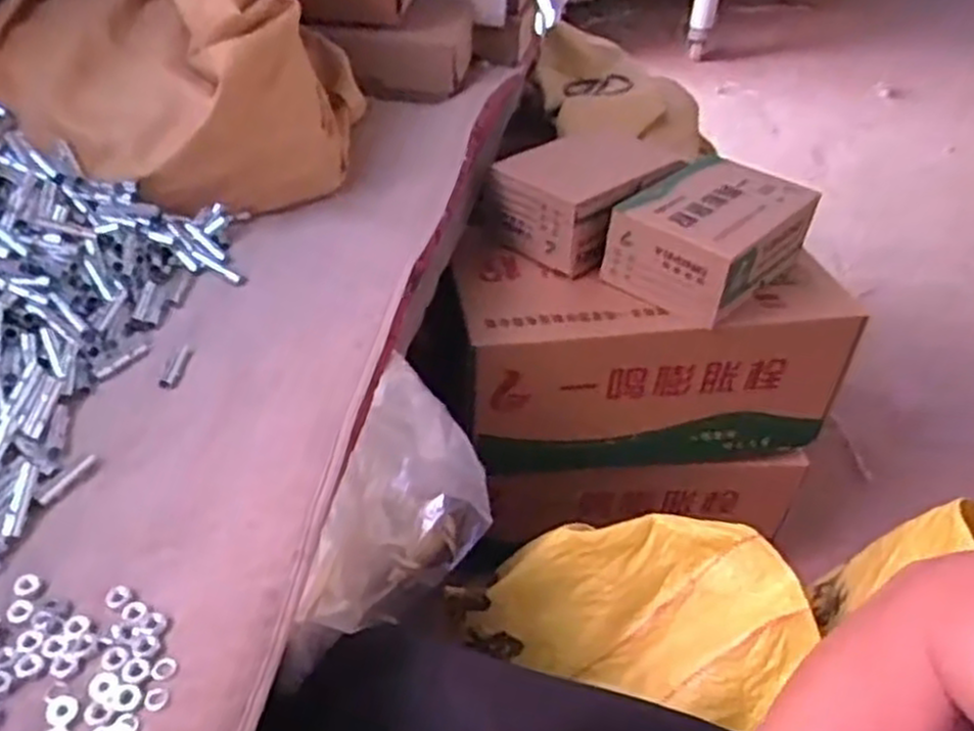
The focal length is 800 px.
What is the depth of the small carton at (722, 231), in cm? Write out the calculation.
Opposite edges: (615, 206), (788, 269)
Physical span ≈ 18.2 cm
Span in the image = sqrt((788 - 615)^2 + (269 - 206)^2) = 184 px
Distance = focal length * physical span / span in the image = 800 * 18.2 / 184 = 79.1 cm
